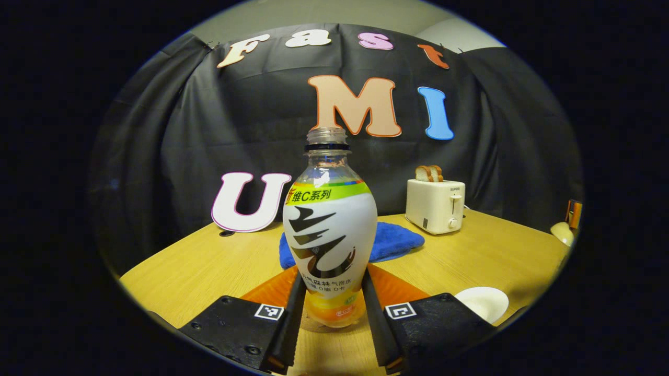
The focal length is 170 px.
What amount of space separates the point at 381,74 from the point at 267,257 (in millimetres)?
894

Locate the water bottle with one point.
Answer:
(329, 245)

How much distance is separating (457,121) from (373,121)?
41.4 centimetres

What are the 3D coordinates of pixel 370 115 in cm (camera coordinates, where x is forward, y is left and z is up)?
(59.4, -14.5, 33.6)

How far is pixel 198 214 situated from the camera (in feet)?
1.798

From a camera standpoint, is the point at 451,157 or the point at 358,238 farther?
the point at 451,157

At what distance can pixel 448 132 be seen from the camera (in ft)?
1.878

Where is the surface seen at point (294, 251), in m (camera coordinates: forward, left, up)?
(0.092, 0.023, -0.042)

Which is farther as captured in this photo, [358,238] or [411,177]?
[411,177]

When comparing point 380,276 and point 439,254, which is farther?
point 439,254

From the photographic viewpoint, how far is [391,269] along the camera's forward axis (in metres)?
0.263

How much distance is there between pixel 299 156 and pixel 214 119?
450mm

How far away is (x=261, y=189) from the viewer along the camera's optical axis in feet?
1.997

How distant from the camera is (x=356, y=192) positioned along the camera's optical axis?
8.5 cm

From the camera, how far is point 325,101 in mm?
553

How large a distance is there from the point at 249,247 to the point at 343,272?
0.377 meters

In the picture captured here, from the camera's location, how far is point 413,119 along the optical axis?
59.2 centimetres

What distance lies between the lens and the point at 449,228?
361 millimetres
